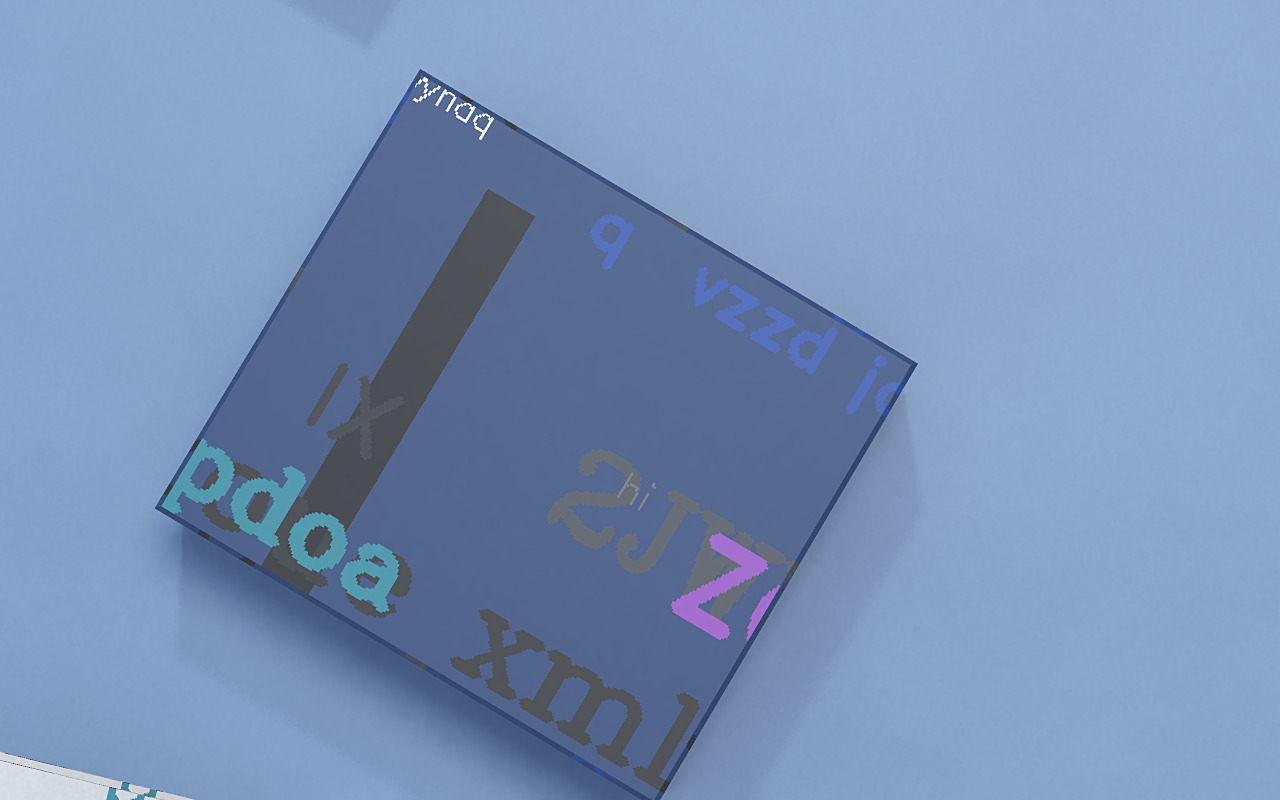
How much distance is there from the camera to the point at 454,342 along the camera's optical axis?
428 mm

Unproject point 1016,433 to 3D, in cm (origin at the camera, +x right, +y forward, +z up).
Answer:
(5.7, 45.6, -0.5)

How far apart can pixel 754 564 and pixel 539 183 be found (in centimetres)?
6.2

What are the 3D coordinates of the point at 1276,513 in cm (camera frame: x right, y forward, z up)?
(9.6, 45.5, -1.7)

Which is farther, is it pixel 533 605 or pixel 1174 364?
pixel 1174 364

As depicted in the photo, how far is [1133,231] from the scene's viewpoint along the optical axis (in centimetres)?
45.8

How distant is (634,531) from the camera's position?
0.427m

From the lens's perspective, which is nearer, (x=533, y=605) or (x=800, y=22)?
(x=533, y=605)

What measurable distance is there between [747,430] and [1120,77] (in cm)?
8.5

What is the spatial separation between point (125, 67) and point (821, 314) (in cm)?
11.5

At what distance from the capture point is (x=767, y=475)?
0.427 m

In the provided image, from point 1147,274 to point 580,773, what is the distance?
0.114 meters

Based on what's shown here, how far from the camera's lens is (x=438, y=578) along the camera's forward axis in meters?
0.426

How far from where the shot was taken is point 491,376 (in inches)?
16.85

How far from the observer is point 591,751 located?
42.5 centimetres

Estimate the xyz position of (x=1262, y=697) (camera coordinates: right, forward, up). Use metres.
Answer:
(0.093, 0.453, -0.045)

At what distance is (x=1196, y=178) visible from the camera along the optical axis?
0.458 m

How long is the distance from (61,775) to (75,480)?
45 mm

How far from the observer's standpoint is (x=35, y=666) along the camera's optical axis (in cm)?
45.4
